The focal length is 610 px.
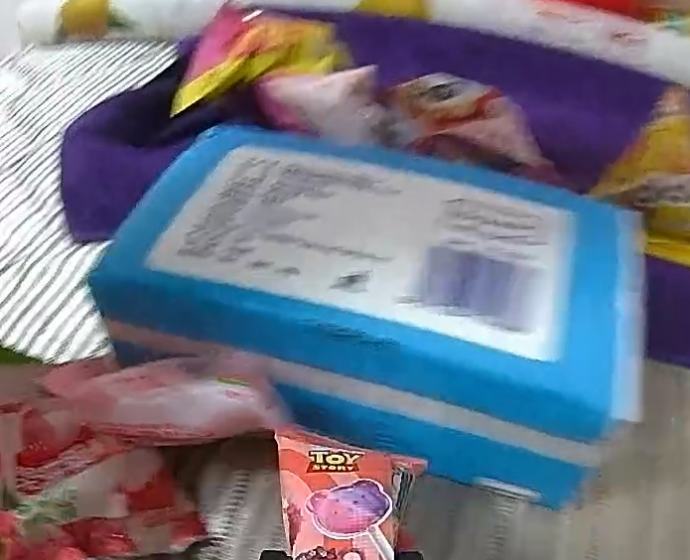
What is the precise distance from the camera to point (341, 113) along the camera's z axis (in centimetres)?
26.6

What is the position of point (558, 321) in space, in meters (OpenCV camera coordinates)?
(0.057, 0.009, 0.157)

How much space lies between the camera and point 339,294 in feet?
0.536

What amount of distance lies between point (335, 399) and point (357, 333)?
30mm

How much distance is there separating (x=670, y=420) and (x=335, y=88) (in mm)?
197

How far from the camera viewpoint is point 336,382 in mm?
172

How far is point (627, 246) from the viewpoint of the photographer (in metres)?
0.179

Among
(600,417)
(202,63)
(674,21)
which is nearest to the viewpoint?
(600,417)

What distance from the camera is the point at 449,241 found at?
177mm

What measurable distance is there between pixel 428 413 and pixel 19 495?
0.389 feet

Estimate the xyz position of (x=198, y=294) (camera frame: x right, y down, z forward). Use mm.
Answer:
(-41, 3, 169)

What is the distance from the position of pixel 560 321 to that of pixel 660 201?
0.133 metres

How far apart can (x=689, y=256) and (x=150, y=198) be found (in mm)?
222

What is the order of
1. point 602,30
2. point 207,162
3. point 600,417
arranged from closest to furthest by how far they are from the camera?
1. point 600,417
2. point 207,162
3. point 602,30

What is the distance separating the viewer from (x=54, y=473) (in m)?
0.152

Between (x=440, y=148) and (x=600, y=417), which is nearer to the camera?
(x=600, y=417)

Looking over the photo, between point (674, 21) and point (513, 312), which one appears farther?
point (674, 21)

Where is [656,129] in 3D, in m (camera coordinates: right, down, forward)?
(0.142, -0.077, 0.255)

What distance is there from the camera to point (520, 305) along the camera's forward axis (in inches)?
6.31

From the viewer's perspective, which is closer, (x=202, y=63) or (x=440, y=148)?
(x=440, y=148)

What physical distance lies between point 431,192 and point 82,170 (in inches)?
6.57

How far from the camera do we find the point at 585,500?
179mm

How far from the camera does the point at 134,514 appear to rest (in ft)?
0.514
